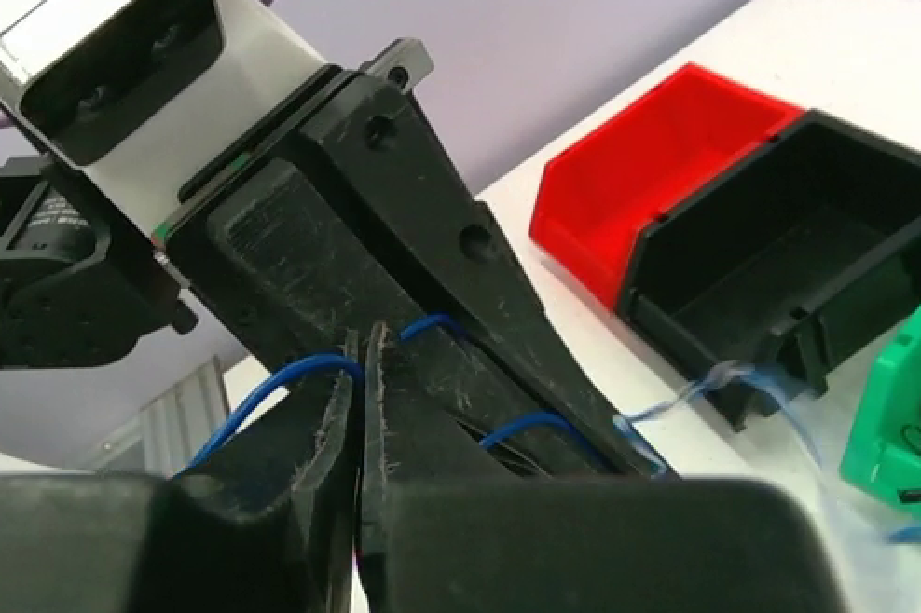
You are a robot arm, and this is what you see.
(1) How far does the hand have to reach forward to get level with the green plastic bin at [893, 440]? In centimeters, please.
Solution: 7.2
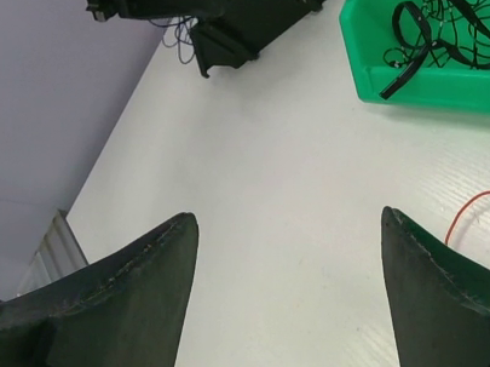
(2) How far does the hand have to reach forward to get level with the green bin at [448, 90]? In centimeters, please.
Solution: 14.7
